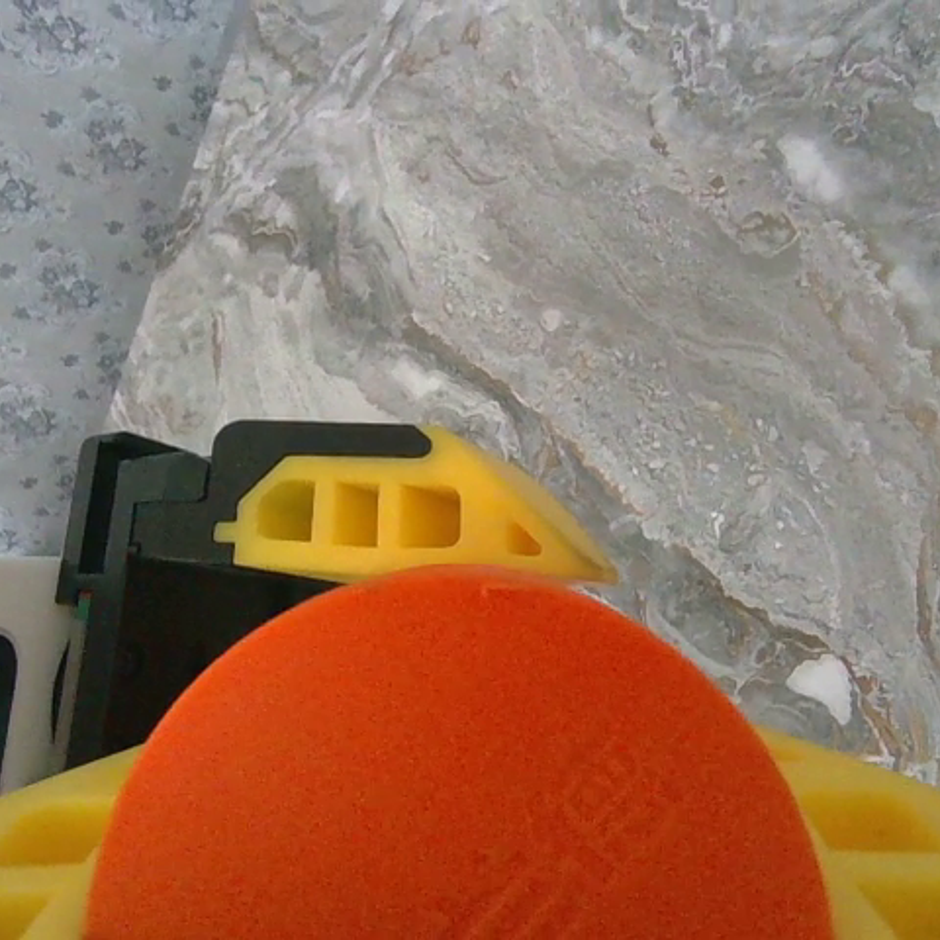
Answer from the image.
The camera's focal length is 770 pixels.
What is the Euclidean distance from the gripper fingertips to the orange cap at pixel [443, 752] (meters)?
0.041
